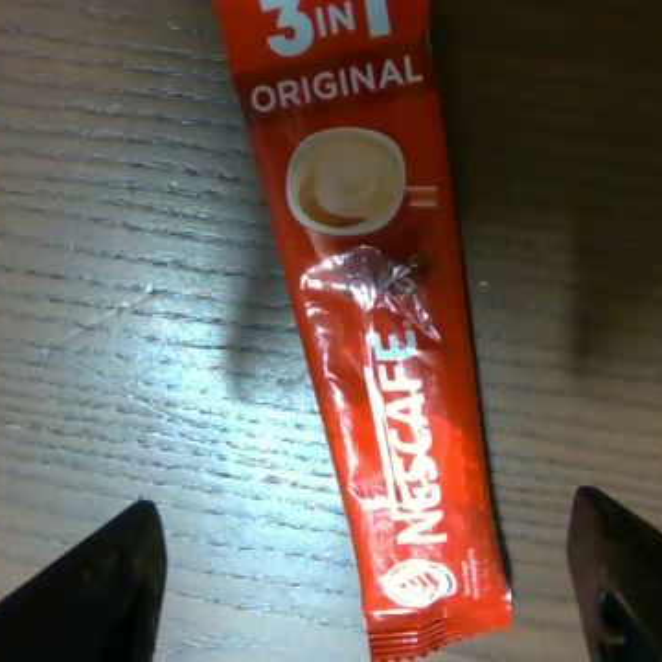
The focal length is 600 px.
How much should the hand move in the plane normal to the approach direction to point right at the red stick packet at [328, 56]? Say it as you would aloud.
Zero inches to the left / three inches up.
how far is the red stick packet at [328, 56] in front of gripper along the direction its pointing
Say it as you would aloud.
One inch.
